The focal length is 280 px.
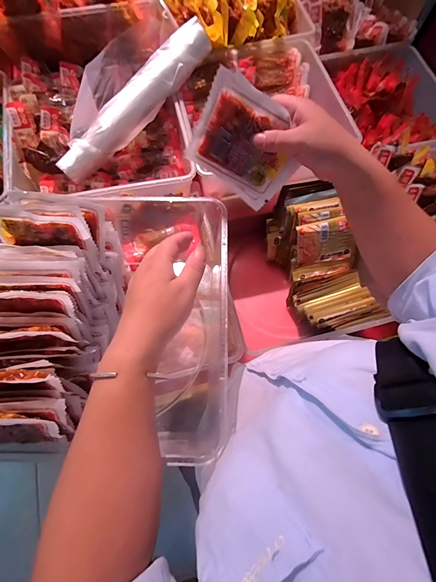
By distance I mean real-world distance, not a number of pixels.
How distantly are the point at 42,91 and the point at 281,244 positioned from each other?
0.516m

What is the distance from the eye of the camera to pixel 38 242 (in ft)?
1.149

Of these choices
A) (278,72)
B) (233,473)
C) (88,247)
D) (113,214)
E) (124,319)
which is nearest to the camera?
(233,473)

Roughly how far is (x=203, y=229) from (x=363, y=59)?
0.590 m

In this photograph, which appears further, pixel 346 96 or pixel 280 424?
pixel 346 96

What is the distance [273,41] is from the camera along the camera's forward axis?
580mm

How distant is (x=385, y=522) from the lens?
0.148 meters

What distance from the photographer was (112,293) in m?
0.407

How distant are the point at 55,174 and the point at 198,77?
13.68 inches

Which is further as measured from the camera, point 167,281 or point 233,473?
point 167,281

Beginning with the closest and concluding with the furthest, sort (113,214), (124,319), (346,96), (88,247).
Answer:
(124,319) < (88,247) < (113,214) < (346,96)

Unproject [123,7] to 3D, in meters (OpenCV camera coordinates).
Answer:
(-0.162, -0.485, 0.489)

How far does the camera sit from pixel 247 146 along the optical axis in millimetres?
314

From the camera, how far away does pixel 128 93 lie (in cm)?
48.5

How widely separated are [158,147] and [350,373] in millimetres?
530

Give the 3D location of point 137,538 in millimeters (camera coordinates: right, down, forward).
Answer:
(-58, 178, 206)

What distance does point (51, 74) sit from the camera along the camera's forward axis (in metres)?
0.510

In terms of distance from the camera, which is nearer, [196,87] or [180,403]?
[180,403]

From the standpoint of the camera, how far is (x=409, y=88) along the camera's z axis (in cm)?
69.9

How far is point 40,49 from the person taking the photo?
1.676ft

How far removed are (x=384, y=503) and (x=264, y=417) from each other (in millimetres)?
99

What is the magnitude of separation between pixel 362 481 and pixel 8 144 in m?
0.621

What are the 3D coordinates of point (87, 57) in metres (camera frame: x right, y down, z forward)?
(-0.249, -0.445, 0.545)
